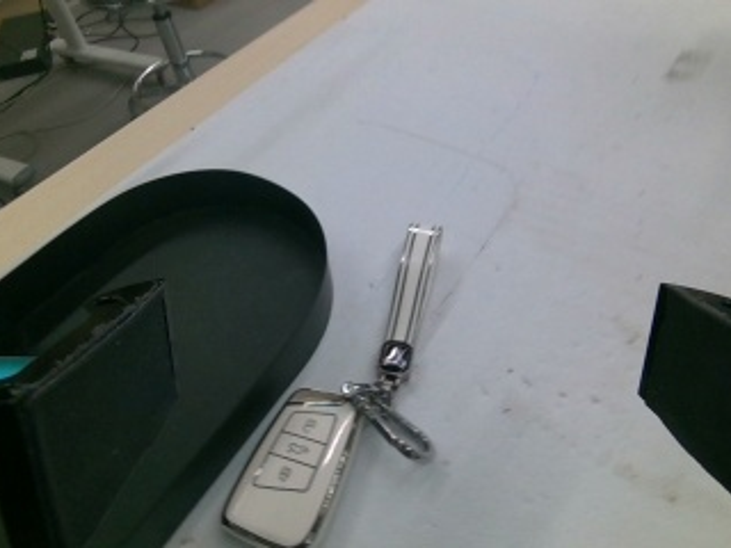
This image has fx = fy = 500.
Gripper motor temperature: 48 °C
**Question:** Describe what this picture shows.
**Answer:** A white and silver car key with a matching strap lies beside a black tray with a rounded end on a pale, marked tabletop, with dark gripper fingers at both sides.

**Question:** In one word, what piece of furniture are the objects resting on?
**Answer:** Table

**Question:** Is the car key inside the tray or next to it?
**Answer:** Next to the tray

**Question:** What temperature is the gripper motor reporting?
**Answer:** The gripper motor is reporting 48 °C.

**Question:** Give me the depth of the black tray at (218, 275). Report lengths in mm. No need to be exact.
**Answer:** Roughly 287 mm.

